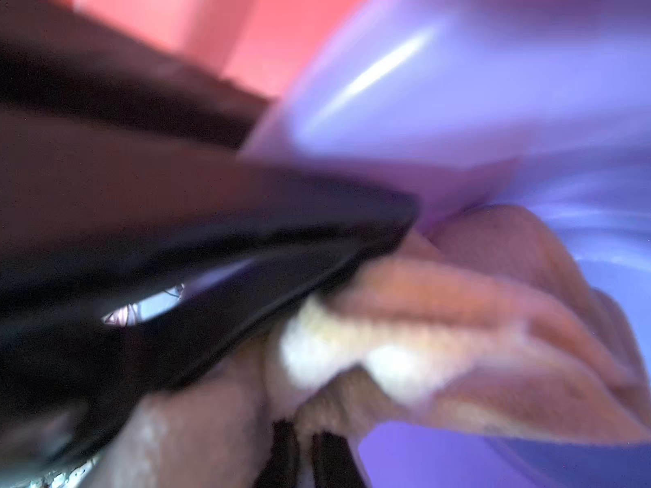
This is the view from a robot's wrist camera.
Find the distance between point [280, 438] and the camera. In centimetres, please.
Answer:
6.8
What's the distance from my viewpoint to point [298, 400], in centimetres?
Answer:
7.0
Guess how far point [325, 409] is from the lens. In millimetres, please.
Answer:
76
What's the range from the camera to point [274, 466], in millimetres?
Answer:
61
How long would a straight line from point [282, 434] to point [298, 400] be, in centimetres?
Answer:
0.9
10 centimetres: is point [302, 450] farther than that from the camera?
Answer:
No
